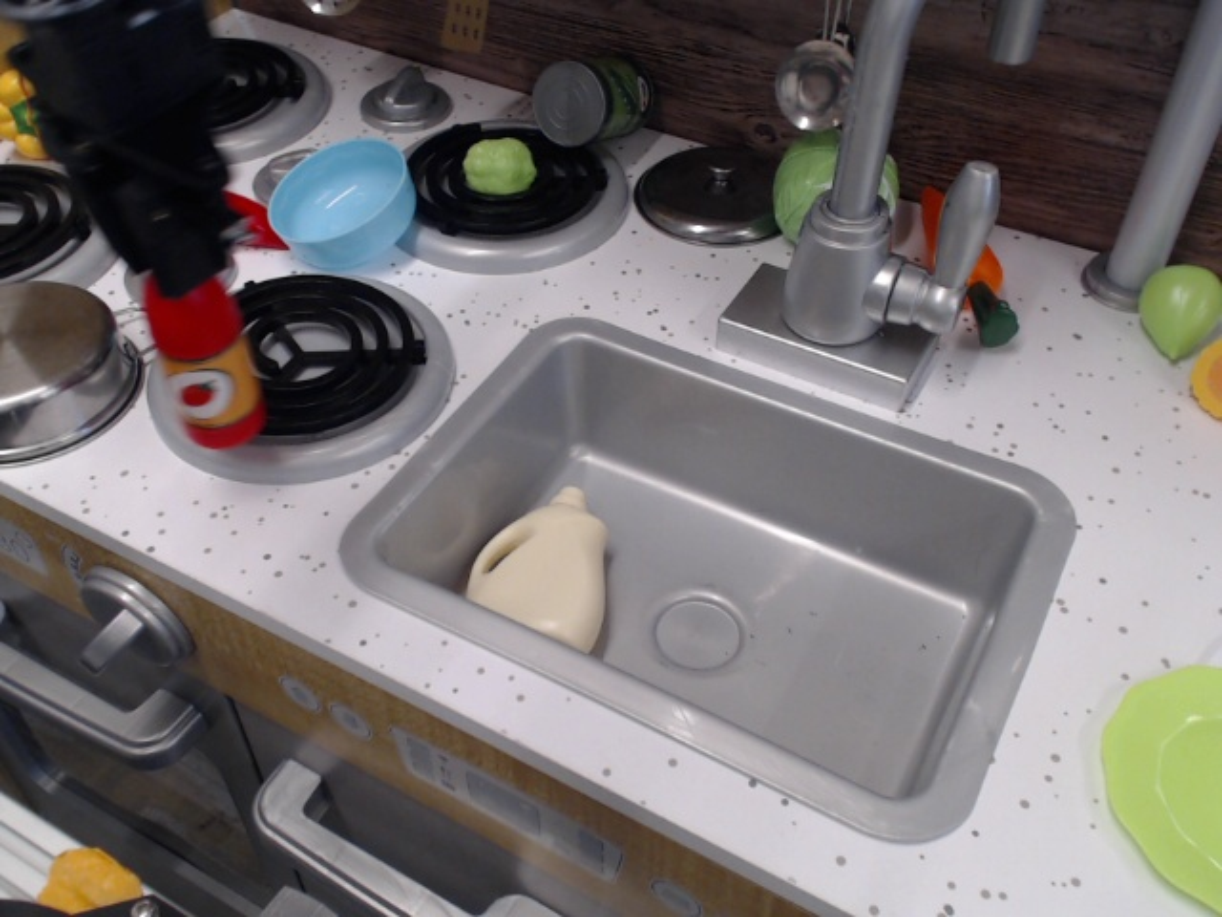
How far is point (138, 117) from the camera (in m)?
0.35
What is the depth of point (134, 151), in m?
0.35
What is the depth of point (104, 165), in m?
0.38
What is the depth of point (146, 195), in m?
0.36
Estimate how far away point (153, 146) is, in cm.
34.7
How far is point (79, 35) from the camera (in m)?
0.32
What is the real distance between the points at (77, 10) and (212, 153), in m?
0.05
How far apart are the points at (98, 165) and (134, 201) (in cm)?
3.3
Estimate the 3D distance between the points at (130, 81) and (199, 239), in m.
0.06
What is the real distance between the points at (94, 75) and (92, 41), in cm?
1.0
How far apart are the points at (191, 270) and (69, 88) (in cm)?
7.3
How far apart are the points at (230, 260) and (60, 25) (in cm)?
10.2
